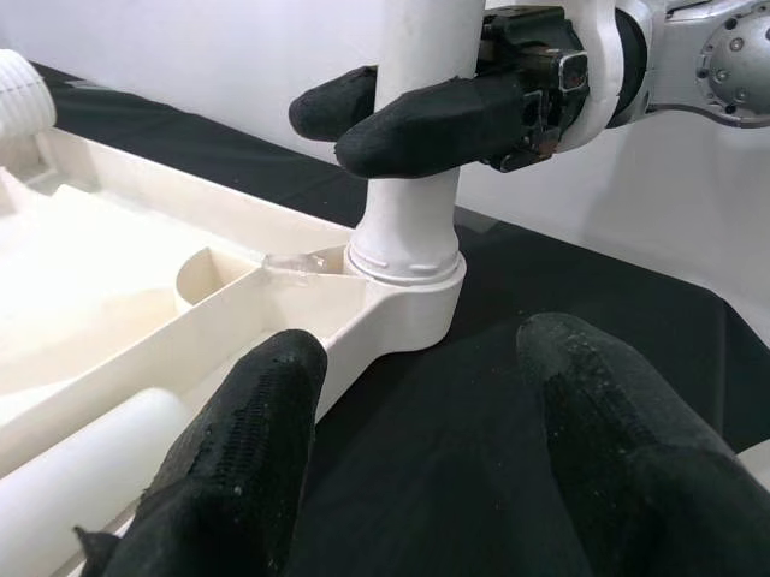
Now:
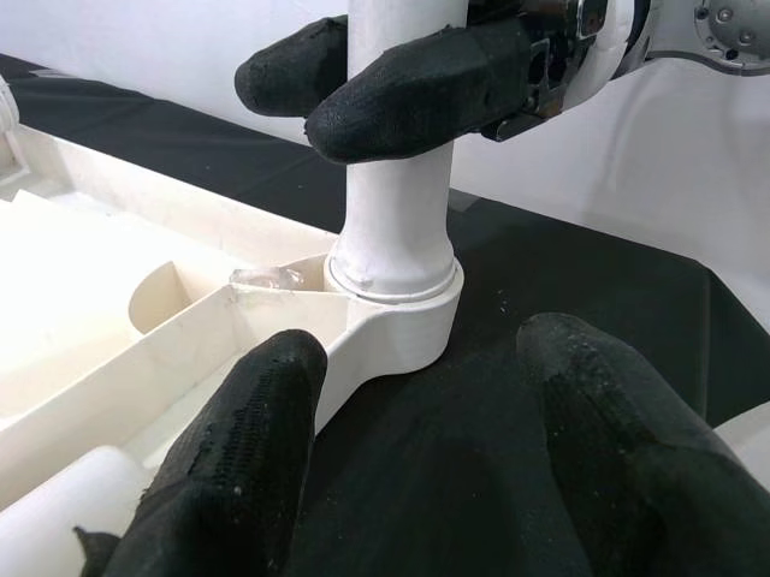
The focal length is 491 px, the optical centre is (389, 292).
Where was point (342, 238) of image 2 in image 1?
[360, 231]
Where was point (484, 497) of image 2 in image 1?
[483, 459]
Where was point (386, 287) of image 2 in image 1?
[400, 272]
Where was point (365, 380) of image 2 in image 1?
[378, 358]
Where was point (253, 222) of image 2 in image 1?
[278, 218]
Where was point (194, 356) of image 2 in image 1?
[229, 329]
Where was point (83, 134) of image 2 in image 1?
[113, 137]
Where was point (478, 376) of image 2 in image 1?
[479, 360]
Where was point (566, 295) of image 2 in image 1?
[561, 293]
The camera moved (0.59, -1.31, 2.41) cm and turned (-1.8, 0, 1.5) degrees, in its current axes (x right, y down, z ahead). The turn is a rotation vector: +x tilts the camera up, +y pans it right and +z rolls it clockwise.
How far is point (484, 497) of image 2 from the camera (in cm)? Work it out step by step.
Same point in image 1: (483, 459)
Lens distortion: small
Corrected for the turn = (483, 459) rotated by (1.8, 0, -1.5) degrees = (486, 439)
Shift in y = 439 − 497 = -58 px
Pixels from centre = 439 − 292 = 147 px
Depth = (focal length × move down − pixels from centre × move ahead) ÷ shift = (491 × (-1.31) − 147 × 2.41) ÷ (-58) = (-643.21 − 354.27) ÷ (-58) = -997.48 ÷ (-58) = 17.2 cm
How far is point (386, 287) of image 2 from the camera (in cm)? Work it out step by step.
Same point in image 1: (400, 272)
Lens distortion: small
Corrected for the turn = (400, 272) rotated by (1.8, 0, -1.5) degrees = (399, 256)
Shift in y = 256 − 287 = -31 px
Pixels from centre = 256 − 292 = -36 px
Depth = (focal length × move down − pixels from centre × move ahead) ÷ shift = (491 × (-1.31) − (-36) × 2.41) ÷ (-31) = (-643.21 − (-86.76)) ÷ (-31) = -556.45 ÷ (-31) = 18.0 cm
